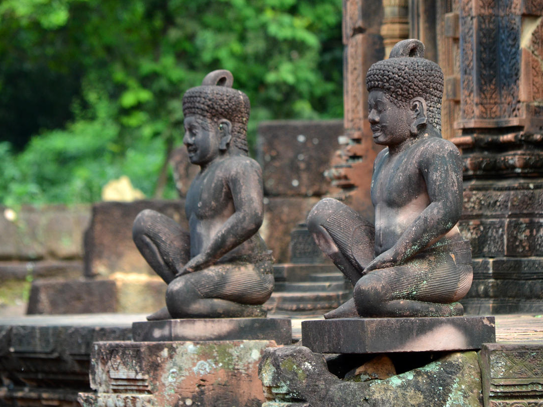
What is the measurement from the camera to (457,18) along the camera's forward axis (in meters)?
14.2

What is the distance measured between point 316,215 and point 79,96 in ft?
129

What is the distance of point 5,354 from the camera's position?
14.2 metres

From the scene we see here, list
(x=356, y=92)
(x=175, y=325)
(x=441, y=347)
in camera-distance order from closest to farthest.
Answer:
(x=441, y=347) < (x=175, y=325) < (x=356, y=92)

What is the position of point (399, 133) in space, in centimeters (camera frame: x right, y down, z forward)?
(56, -31, 881)

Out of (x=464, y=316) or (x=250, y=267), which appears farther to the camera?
(x=250, y=267)

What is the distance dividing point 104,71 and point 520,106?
1115 inches

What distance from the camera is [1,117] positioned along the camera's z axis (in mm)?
47433

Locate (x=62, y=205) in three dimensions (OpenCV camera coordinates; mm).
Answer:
(-2736, 33, 26309)

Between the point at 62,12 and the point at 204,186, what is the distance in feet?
89.1

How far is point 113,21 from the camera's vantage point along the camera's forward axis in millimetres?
34698

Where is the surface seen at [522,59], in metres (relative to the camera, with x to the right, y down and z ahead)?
(1.69, -0.97, 13.46)

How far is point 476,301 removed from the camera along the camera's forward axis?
1269cm

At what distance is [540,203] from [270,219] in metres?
7.63

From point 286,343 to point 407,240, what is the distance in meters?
2.14

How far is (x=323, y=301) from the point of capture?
15.2 meters

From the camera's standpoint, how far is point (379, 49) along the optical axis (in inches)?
649

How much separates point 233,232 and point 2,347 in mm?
4373

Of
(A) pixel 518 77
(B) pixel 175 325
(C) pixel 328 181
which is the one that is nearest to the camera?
(B) pixel 175 325

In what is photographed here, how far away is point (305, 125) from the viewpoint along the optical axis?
20826 millimetres

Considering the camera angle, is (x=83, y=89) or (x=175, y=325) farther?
(x=83, y=89)

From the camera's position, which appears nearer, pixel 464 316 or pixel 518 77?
pixel 464 316

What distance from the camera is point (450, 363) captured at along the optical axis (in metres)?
8.03
